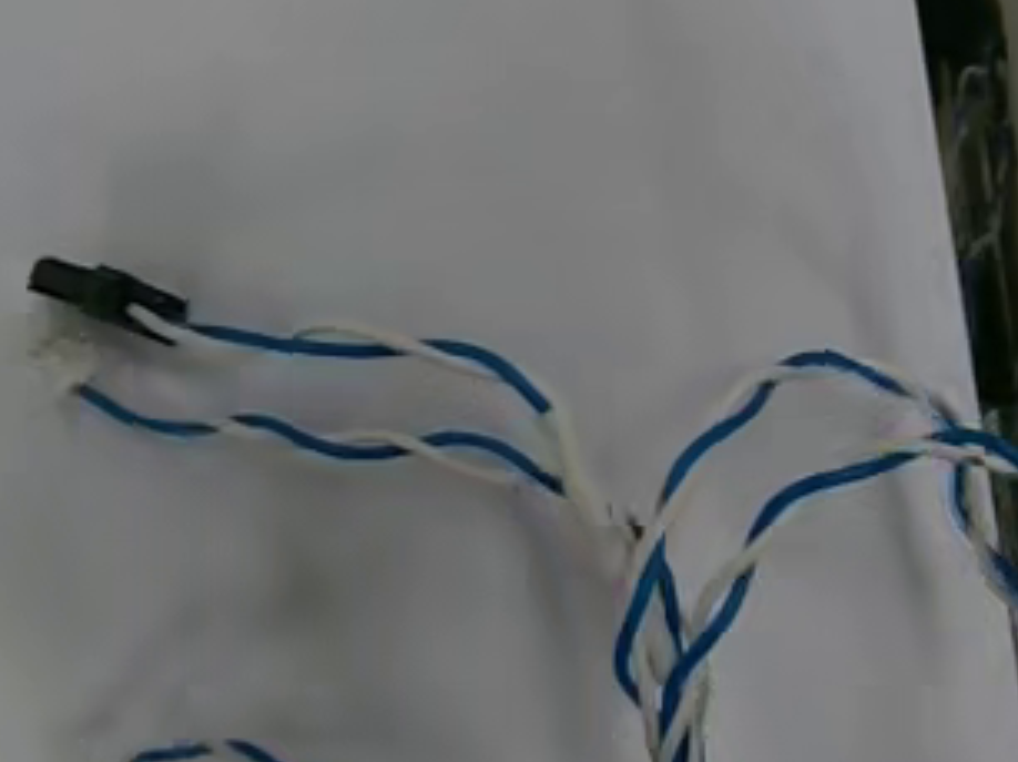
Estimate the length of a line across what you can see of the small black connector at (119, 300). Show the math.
Actual size ≈ 1.4 cm
Endpoints: (31, 271), (186, 322)
Size in the image = √((186 − 31)² + (322 − 271)²) = 163 px
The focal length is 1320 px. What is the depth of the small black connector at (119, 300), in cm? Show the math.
Distance from the camera = focal length × actual size / size in the image = 1320 × 1.4 / 163 = 11.3 cm
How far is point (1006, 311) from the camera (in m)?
0.116
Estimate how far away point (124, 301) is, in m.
0.118
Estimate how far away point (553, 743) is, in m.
0.127
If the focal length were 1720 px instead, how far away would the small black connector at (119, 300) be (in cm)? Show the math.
Distance from the camera = focal length × actual size / size in the image = 1720 × 1.4 / 163 = 14.8 cm
